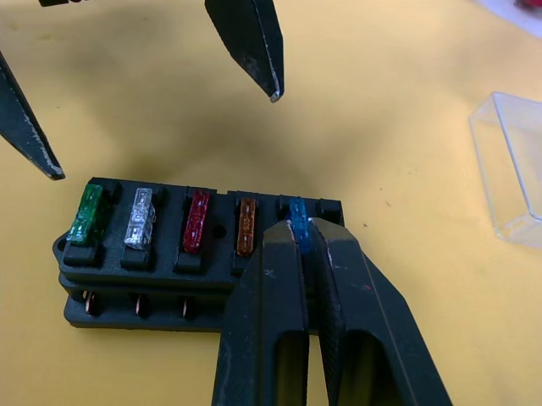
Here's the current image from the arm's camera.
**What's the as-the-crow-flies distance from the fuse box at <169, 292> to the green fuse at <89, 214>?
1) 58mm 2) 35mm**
2)

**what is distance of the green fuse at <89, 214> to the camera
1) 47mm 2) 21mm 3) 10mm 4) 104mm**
4)

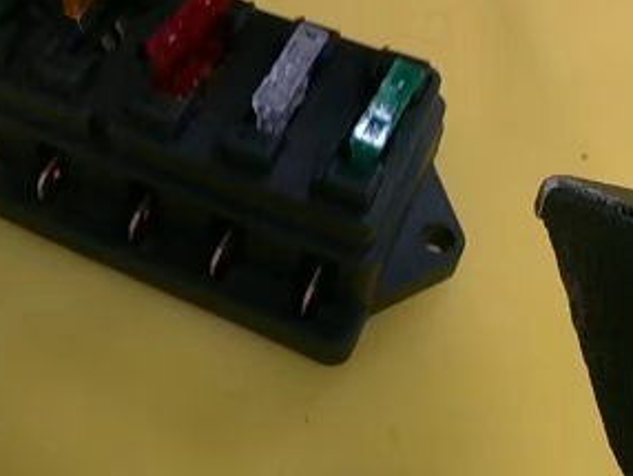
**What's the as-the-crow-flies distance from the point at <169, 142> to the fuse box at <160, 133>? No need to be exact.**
2mm.

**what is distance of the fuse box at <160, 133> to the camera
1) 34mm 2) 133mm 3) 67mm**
2)

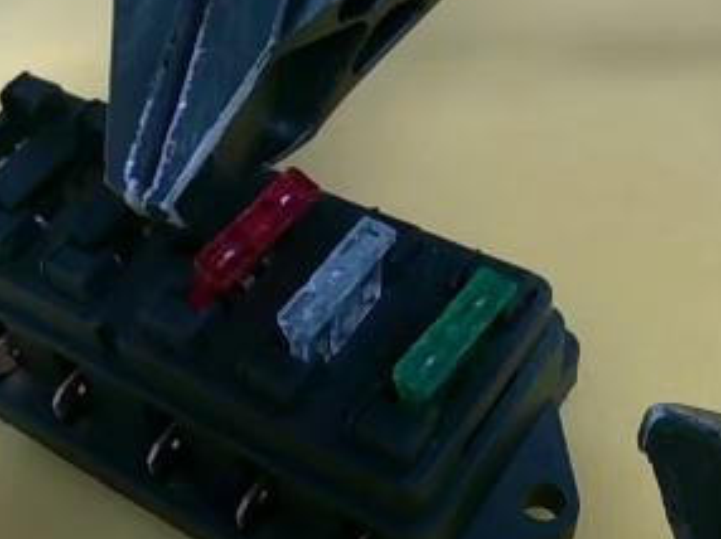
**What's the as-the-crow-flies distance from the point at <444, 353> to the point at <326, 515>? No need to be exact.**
26mm.

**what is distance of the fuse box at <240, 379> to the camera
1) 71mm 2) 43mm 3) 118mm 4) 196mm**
3)

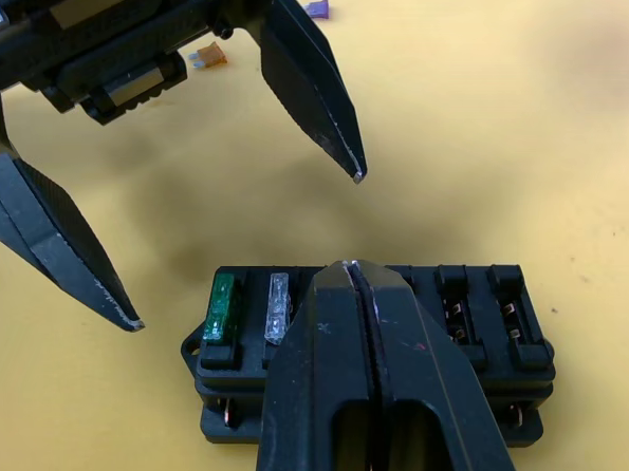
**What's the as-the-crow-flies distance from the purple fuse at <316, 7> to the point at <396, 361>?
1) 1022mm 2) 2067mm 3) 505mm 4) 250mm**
4)

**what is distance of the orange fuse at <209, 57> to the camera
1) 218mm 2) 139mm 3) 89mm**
1)

